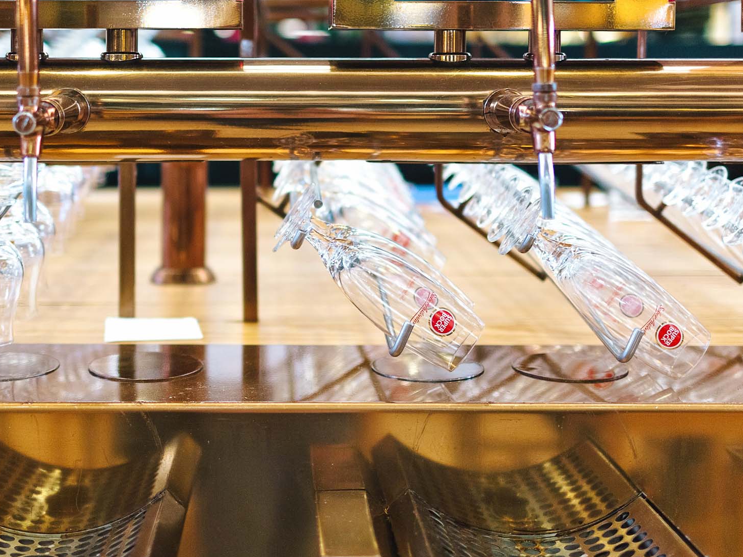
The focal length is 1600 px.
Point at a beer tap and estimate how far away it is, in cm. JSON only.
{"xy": [542, 96], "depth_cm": 126.0}
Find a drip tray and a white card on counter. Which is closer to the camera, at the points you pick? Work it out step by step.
Drip tray: pixel (542, 555), depth ≈ 131.2 cm
White card on counter: pixel (151, 329), depth ≈ 163.4 cm
Depths: 131.2 < 163.4
Answer: drip tray
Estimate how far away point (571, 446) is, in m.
1.347
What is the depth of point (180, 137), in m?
1.401
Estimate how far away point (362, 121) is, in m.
1.401
